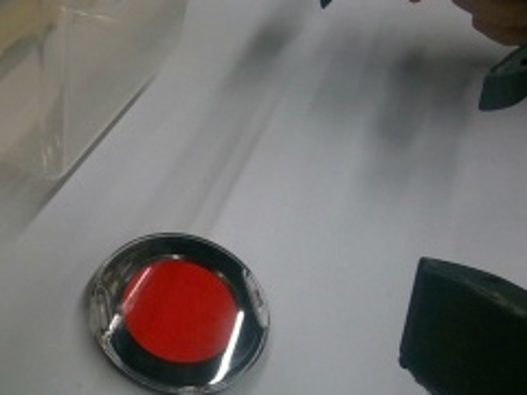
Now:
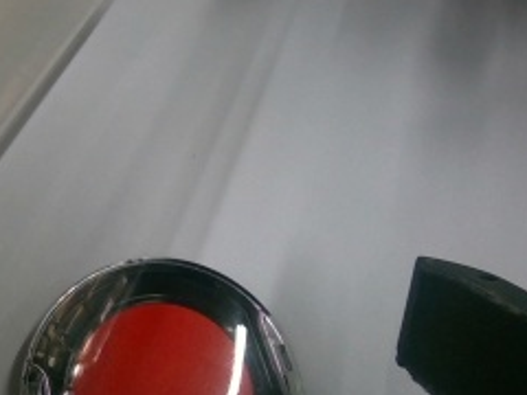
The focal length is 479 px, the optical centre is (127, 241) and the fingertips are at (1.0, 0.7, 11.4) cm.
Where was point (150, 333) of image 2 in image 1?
[173, 277]
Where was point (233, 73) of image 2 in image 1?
[238, 128]
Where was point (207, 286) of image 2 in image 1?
[211, 253]
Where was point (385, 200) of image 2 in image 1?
[337, 218]
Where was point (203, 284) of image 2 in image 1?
[208, 251]
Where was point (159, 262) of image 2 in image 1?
[180, 236]
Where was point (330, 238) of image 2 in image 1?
[297, 237]
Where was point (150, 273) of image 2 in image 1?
[174, 241]
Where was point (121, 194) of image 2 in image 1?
[156, 199]
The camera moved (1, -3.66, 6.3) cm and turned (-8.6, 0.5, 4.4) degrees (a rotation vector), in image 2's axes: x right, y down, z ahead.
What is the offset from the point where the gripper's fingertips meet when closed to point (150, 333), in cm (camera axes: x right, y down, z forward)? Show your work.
Same point in image 1: (173, 277)
Lens distortion: small
Corrected for the turn = (173, 277) rotated by (8.6, -0.5, -4.4) degrees = (169, 202)
Shift in y = 202 - 333 = -131 px
Pixels from centre = 202 - 241 = -39 px
Depth = (focal length * move down - pixels from centre * move ahead) / shift = (479 * (-3.66) - (-39) * 6.3) / (-131) = (-1753.14 - (-245.7)) / (-131) = -1507.44 / (-131) = 11.5 cm
Right of the camera = (x - centre x) * depth / focal length = (150 - 127) * 11.5 / 479 = 0.6 cm
Down from the camera = (y - centre y) * depth / focal length = (333 - 241) * 11.5 / 479 = 2.2 cm
Offset = (right, down, depth) - fingertips = (0.6, 2.2, 11.5) - (1.0, 0.7, 11.4) = (-0.4, 1.5, 0.1) cm
Is that point where the fingertips would close? maybe
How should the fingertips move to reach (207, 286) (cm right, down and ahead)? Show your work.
Same point in image 1: (211, 253)
Lens distortion: small
Corrected for the turn = (211, 253) rotated by (8.6, -0.5, -4.4) degrees = (205, 174)
Shift in y = 174 - 286 = -112 px
Pixels from centre = 174 - 241 = -67 px
Depth = (focal length * move down - pixels from centre * move ahead) / shift = (479 * (-3.66) - (-67) * 6.3) / (-112) = (-1753.14 - (-422.1)) / (-112) = -1331.04 / (-112) = 11.9 cm
Right of the camera = (x - centre x) * depth / focal length = (207 - 127) * 11.9 / 479 = 2.0 cm
Down from the camera = (y - centre y) * depth / focal length = (286 - 241) * 11.9 / 479 = 1.1 cm
Offset = (right, down, depth) - fingertips = (2.0, 1.1, 11.9) - (1.0, 0.7, 11.4) = (1.0, 0.4, 0.5) cm
Is that point where the fingertips would close? yes
